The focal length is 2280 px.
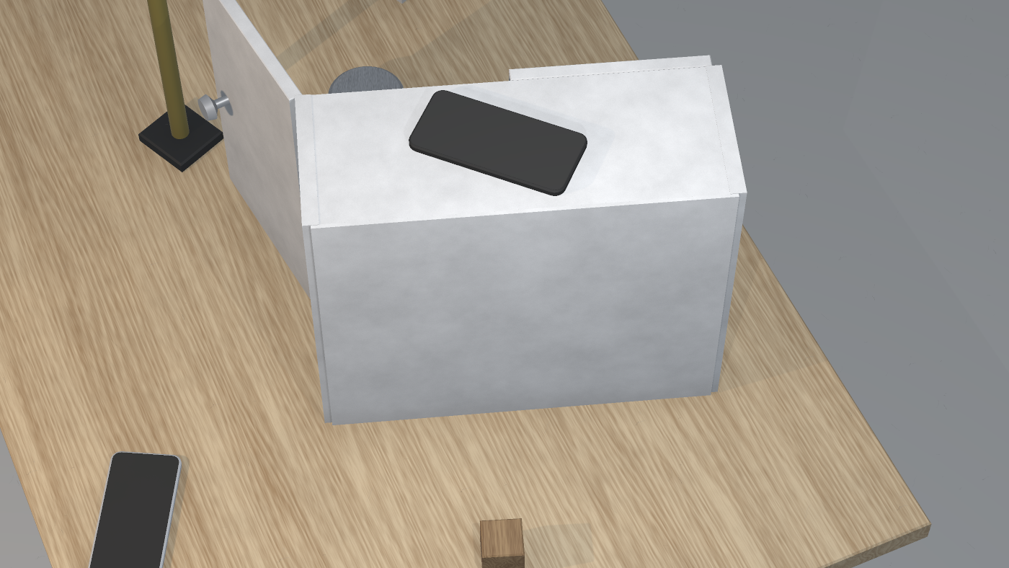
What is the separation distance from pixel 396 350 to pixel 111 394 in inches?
12.79

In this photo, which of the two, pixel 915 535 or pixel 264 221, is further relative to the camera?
pixel 264 221

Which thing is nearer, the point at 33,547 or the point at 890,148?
the point at 33,547

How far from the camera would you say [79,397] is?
2327 millimetres

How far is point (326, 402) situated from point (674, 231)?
1.371 ft

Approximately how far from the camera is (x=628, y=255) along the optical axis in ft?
6.946

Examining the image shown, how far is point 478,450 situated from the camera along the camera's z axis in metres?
2.293

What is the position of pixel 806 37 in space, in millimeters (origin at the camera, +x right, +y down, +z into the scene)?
(460, -376, 3467)

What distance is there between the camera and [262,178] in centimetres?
235.2

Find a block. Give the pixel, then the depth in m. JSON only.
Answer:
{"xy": [501, 543], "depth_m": 2.185}

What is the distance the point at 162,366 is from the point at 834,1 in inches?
60.44

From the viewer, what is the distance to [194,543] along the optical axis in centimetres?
223.0

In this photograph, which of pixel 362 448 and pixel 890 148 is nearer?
pixel 362 448

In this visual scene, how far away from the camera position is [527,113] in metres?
2.114

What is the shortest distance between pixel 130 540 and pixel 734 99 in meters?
1.468

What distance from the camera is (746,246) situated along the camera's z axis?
2.441 meters

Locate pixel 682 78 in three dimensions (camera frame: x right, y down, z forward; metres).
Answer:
(0.167, -0.193, 2.140)

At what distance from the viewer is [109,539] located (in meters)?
2.223
